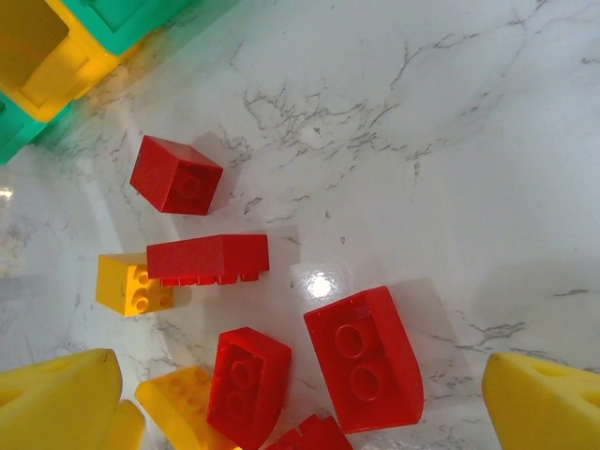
Operator: depth of the red legos @ (365, 358)
In centimeters, please. Return JSON.
Robot: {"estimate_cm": 14.0}
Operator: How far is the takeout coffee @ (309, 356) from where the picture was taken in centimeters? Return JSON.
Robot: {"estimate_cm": null}
